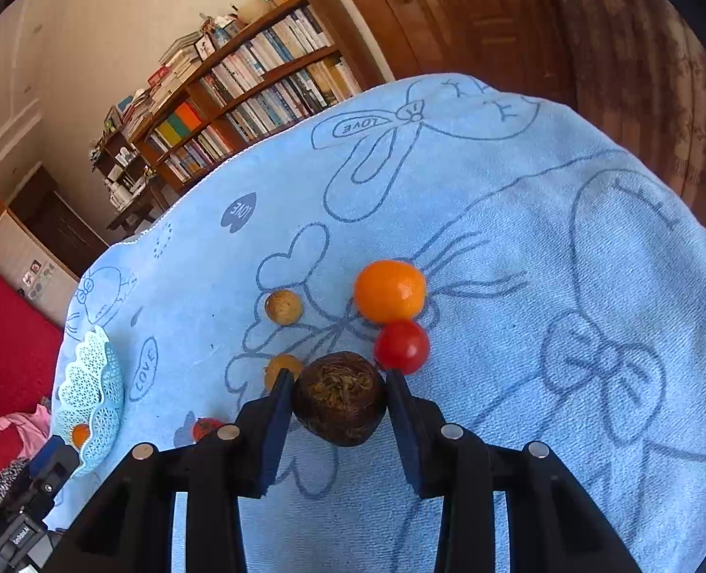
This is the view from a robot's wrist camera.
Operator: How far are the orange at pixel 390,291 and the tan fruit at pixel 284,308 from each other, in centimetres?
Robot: ~8cm
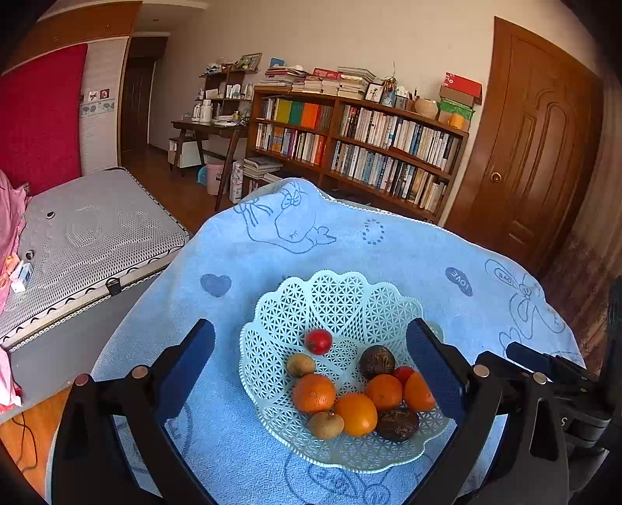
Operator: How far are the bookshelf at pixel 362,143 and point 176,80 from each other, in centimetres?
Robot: ~360cm
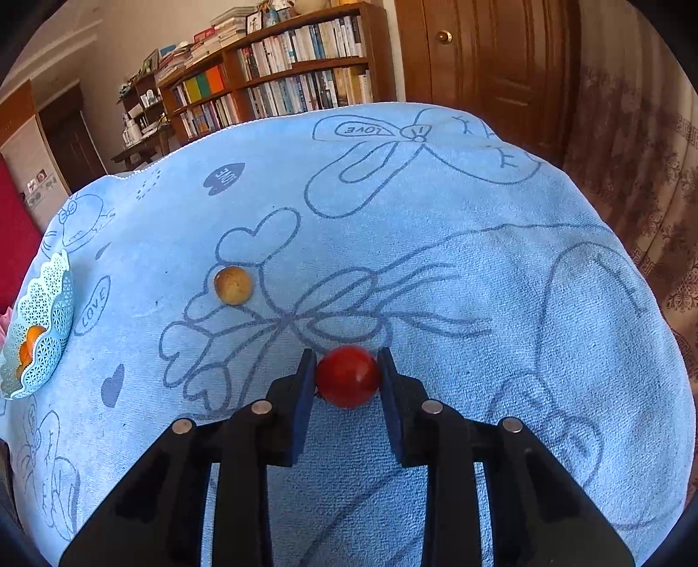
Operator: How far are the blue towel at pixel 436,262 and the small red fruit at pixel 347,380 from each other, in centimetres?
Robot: ~10cm
